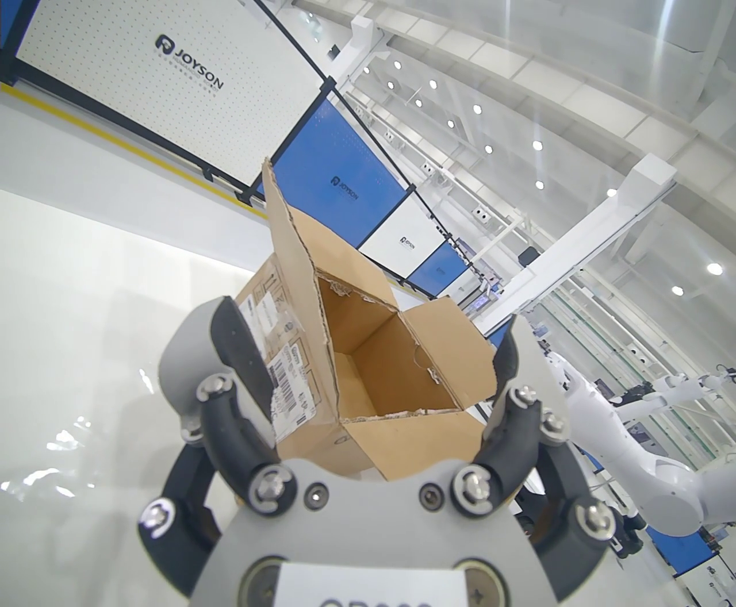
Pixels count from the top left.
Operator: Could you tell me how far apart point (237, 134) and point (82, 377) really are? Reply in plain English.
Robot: Estimated: 226 cm.
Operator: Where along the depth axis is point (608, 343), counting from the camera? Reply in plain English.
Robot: The camera is 654 cm from point (608, 343).
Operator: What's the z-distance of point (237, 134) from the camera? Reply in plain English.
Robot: About 194 cm.
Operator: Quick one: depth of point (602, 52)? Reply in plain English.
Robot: It's roughly 458 cm from the lens.
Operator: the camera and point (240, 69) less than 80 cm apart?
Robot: No
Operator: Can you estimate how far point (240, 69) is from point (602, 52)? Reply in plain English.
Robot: About 676 cm.
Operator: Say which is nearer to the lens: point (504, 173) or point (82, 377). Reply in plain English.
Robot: Looks like point (82, 377).
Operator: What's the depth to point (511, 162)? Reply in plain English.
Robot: About 699 cm.
